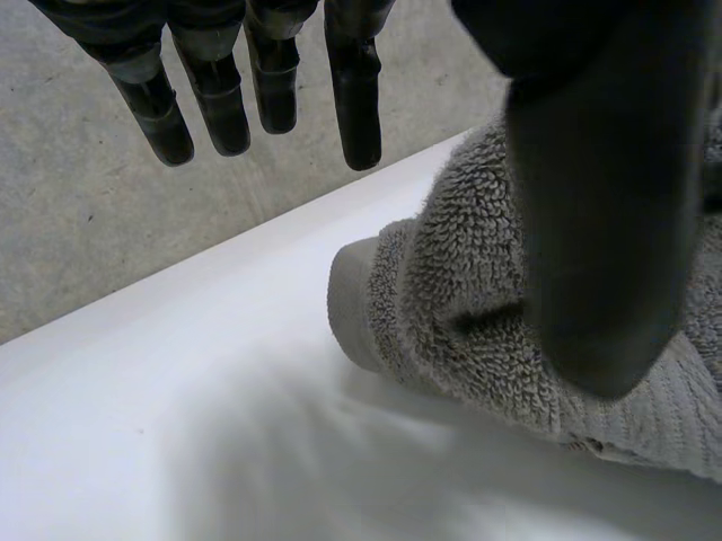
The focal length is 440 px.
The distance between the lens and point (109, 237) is 57.7 cm.
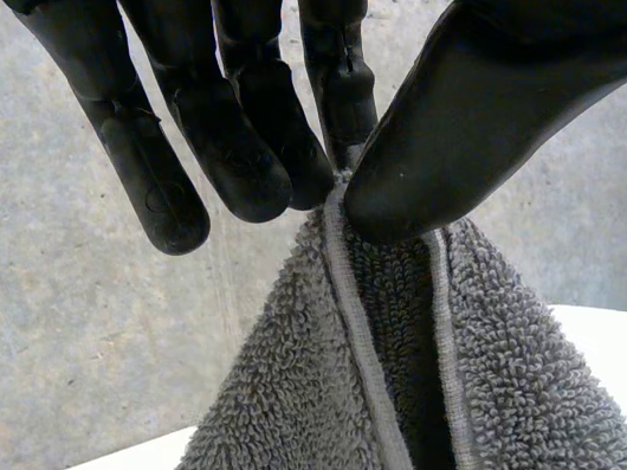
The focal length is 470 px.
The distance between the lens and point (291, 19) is 70.9 cm.
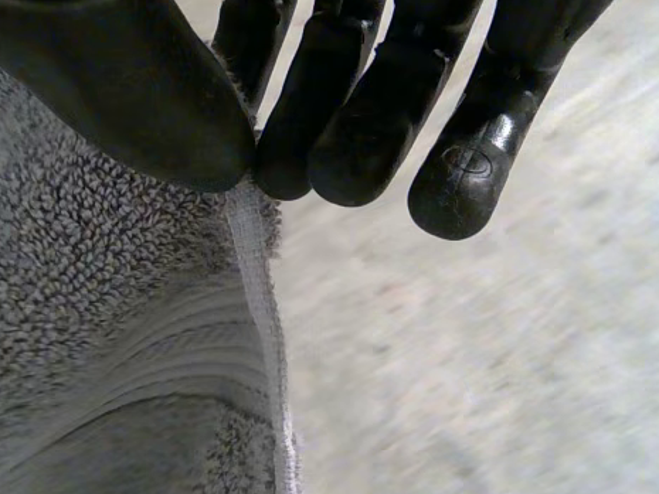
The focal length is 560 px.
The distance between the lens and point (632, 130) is 66.2 cm.
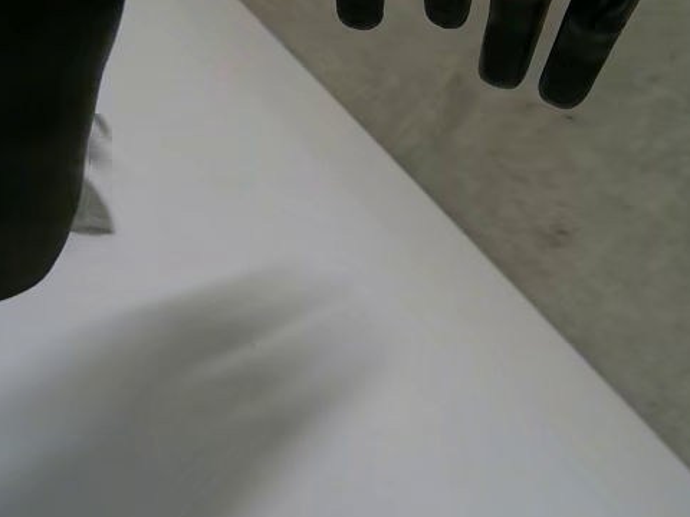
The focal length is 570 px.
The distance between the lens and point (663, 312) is 56.7 cm.
